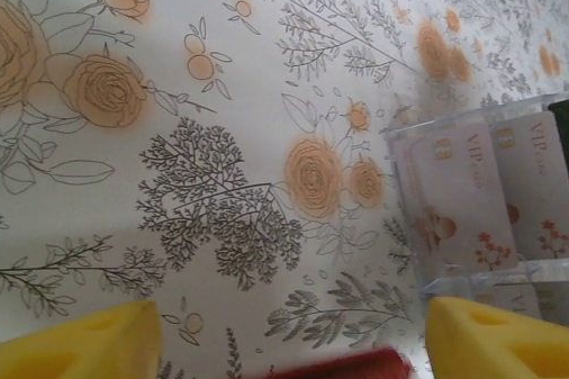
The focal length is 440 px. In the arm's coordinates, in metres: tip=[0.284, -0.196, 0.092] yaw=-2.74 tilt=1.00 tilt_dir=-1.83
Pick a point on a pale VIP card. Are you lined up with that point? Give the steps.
Pale VIP card: at (530, 152)
Where the gripper would land if it went straight down: (135, 306)
Offset right in the picture ~ 0.202 m
Offset up in the picture ~ 0.078 m
Picture right, in the arm's axes = (cos(yaw), sin(yaw)) = (cos(-2.74), sin(-2.74)) = (-0.920, -0.391)
Picture up, in the arm's axes = (-sin(yaw), cos(yaw)) = (0.391, -0.920)
Move = offset right * picture right + offset up * picture up = 0.202 * (-0.920, -0.391) + 0.078 * (0.391, -0.920) = (-0.155, -0.151) m
Target = tip + move = (0.284, -0.196) + (-0.155, -0.151) = (0.129, -0.347) m
Distance to move = sqrt((-0.155)**2 + (-0.151)**2) = 0.216 m
Lined up (within 0.02 m)? 0.216 >= 0.02, so no
